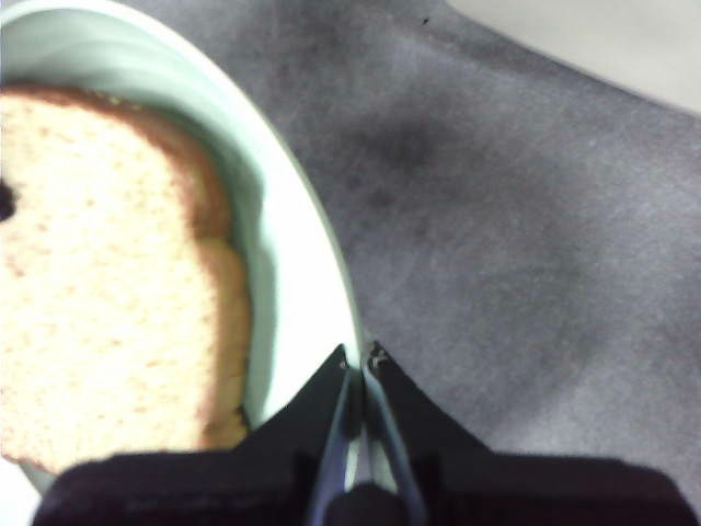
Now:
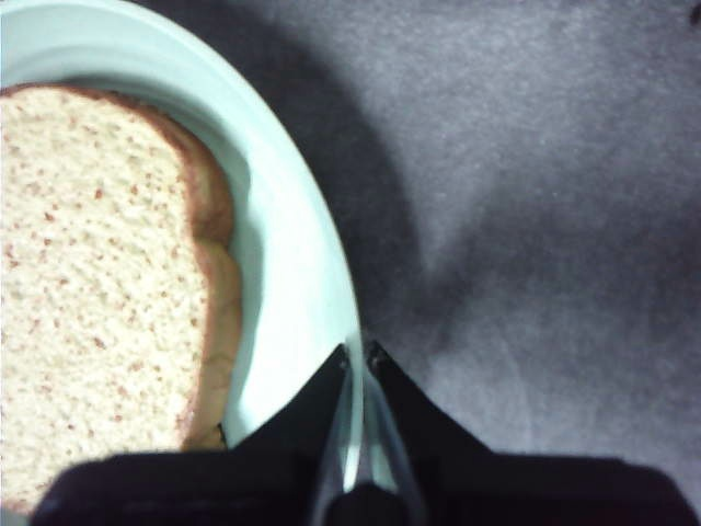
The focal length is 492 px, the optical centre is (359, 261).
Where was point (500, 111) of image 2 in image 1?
out of view
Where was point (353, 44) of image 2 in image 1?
[644, 173]
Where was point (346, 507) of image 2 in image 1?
on the gripper
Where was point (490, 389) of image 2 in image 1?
[682, 404]
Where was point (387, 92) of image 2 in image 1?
[660, 206]
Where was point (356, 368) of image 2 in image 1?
moved
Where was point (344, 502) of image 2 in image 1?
on the gripper
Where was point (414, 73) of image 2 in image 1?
[681, 201]
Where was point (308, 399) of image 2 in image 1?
on the gripper
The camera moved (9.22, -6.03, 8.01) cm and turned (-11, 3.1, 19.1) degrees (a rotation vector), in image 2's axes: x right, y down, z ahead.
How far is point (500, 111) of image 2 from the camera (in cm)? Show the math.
Match in image 1: out of view, so can't triangulate
Estimated depth ≈ 12.5 cm
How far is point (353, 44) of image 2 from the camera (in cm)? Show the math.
Match in image 1: (644, 173)
Lens distortion: small
With the camera's turn undone = (644, 173) rotated by (11, -3.1, -19.1) degrees = (567, -14)
Shift in x = 567 - 353 = 214 px
Pixels from centre = 567 - 359 = 208 px
Depth = (focal length * move right - pixels from centre * move ahead) / shift = (492 * 9.22 - 208 * 8.01) / 214 = (4536.24 - 1666.08) / 214 = 2870.16 / 214 = 13.4 cm
